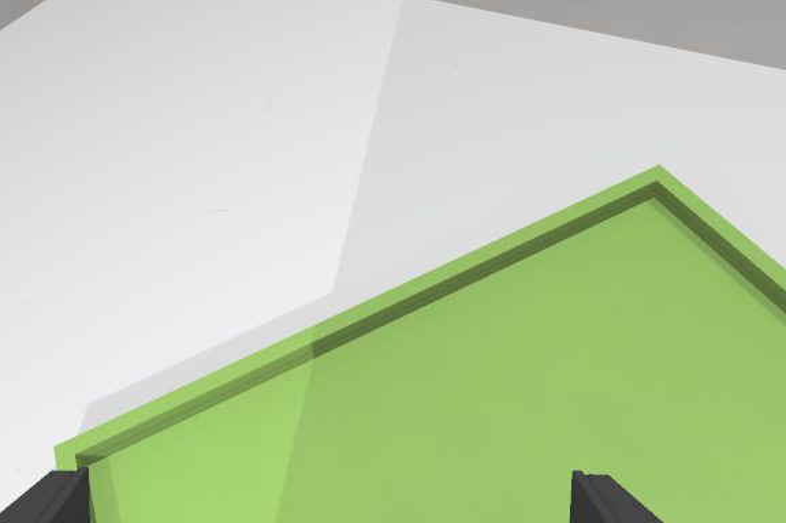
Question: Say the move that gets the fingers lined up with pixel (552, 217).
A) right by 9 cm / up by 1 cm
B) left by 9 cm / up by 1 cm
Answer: A)

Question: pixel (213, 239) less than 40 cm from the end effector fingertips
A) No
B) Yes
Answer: B)

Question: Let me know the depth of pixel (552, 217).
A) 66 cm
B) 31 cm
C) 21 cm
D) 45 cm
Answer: B)

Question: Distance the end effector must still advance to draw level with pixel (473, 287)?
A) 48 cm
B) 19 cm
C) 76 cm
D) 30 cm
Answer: B)

